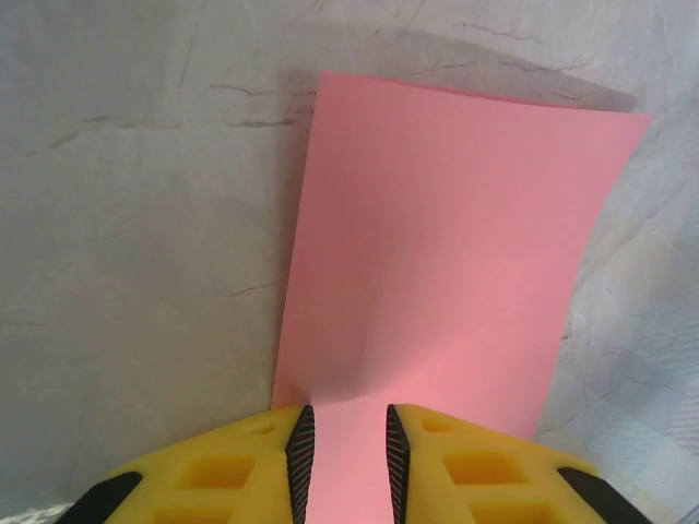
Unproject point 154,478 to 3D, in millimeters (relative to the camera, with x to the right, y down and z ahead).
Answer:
(-27, 31, 61)

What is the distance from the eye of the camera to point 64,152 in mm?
52

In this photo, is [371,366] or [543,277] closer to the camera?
[371,366]

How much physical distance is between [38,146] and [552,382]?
0.16 metres

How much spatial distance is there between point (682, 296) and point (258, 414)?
7.87 inches

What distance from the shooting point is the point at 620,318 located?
0.16m

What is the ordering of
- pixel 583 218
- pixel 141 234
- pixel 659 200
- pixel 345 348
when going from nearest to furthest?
pixel 141 234 < pixel 345 348 < pixel 583 218 < pixel 659 200

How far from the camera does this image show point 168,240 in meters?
0.06

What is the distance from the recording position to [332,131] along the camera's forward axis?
0.07 m

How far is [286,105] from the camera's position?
0.06 metres

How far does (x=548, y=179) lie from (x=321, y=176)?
6.3cm

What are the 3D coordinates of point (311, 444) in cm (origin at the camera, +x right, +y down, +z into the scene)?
(-0.7, 3.9, 9.2)

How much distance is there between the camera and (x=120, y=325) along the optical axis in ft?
0.21

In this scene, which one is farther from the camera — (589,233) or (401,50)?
(589,233)

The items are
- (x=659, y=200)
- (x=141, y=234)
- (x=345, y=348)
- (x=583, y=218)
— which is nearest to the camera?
(x=141, y=234)

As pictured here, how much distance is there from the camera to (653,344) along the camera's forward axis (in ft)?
0.64

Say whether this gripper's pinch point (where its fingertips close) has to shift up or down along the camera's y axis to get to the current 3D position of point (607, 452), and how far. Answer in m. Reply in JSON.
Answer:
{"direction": "down", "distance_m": 0.064}

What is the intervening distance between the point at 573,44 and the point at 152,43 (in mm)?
86

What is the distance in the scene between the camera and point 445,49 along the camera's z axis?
2.95 inches

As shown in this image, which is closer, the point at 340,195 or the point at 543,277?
the point at 340,195

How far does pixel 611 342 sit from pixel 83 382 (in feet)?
0.58

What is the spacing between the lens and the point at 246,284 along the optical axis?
0.07m

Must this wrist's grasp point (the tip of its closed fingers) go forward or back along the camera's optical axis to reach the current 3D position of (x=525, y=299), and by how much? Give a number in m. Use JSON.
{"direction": "forward", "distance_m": 0.027}

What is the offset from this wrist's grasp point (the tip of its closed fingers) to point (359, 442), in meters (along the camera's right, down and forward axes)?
(0.003, 0.009, 0.012)

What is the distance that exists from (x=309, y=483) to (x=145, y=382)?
0.163 feet

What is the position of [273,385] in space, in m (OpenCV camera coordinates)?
(-0.014, 0.024, 0.084)

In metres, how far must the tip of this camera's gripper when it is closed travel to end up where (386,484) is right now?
0.04
